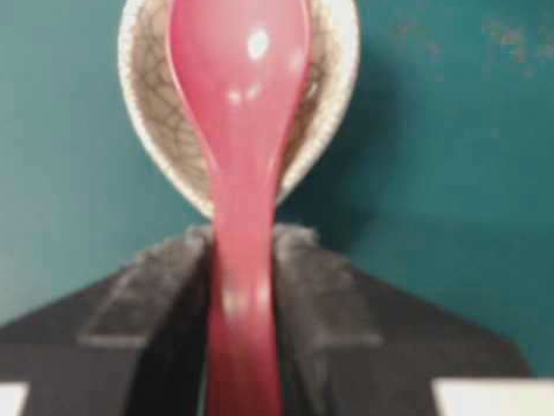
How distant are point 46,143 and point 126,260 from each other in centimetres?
4.5

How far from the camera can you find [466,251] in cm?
20.0

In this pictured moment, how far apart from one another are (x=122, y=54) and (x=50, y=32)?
4.8 centimetres

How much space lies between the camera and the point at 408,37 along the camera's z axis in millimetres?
235

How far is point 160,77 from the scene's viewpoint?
0.21 m

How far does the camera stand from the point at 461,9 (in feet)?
0.79

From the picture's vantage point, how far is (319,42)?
20.6 cm

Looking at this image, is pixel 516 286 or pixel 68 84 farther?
pixel 68 84

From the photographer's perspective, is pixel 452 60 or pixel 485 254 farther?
pixel 452 60

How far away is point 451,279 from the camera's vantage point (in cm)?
19.6

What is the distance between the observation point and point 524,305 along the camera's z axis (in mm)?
193

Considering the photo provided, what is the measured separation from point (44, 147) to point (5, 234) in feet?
0.09

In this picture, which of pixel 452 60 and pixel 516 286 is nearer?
pixel 516 286

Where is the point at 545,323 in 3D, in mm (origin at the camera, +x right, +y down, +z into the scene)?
(67, 29, 191)

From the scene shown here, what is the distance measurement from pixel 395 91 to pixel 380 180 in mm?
31

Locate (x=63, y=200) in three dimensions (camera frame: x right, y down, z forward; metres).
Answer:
(-0.058, -0.002, 0.205)

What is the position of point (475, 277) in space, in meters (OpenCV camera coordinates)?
(0.051, 0.018, 0.197)

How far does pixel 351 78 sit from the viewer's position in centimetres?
19.2

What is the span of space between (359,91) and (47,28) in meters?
0.10

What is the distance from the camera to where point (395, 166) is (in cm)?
21.3

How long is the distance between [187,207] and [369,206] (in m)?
0.05
